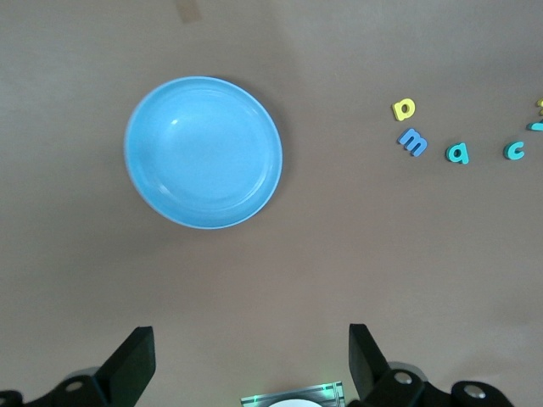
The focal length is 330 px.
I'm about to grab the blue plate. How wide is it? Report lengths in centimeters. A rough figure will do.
20
